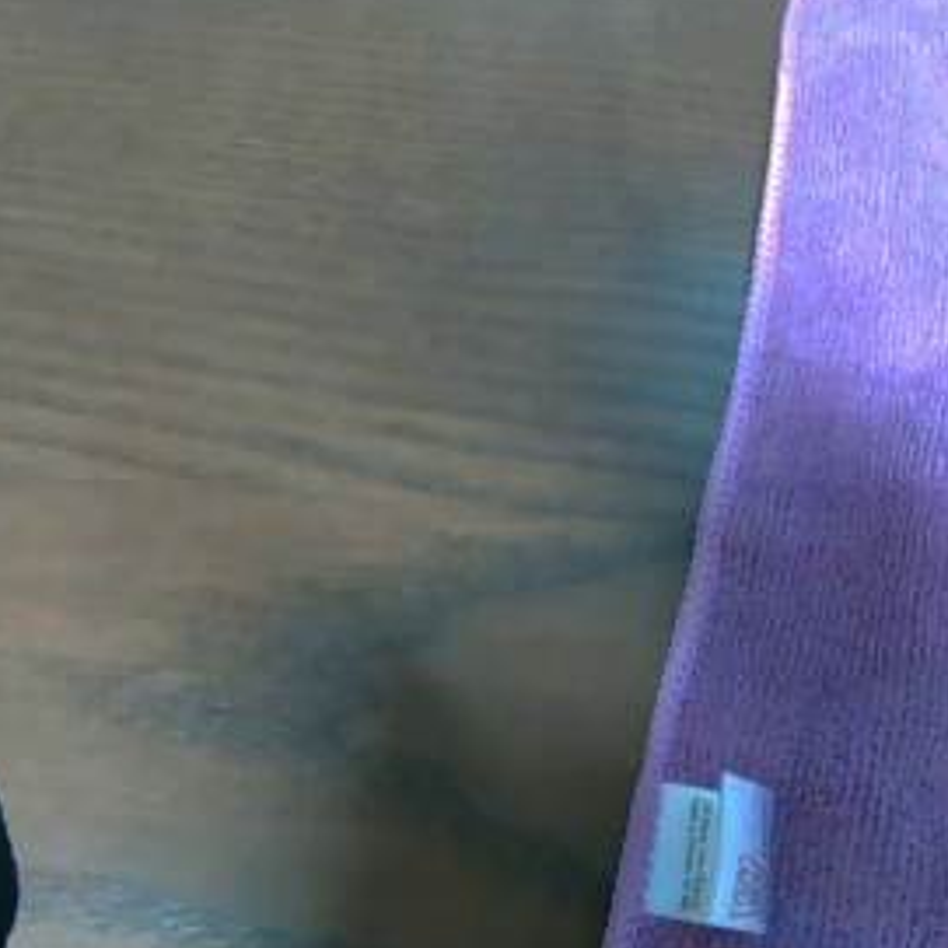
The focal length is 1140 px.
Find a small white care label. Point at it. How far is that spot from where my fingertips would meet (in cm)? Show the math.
Where the fingertips would meet: pixel (512, 841), depth: about 9.5 cm
Small white care label: pixel (711, 827), depth: about 18.8 cm
Forward = object depth - fingertip depth = 18.8 - 9.5 = 9.3 cm
Right of the fingertips: about 3.2 cm
Down from the fingertips: about 3.1 cm
Straight-line distance = sqrt(forward^2 + right^2 + down^2) = sqrt(9.3^2 + 3.2^2 + 3.1^2) = 10.3 cm
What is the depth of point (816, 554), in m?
0.208
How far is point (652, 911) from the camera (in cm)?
18.3
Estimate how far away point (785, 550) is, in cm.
20.9
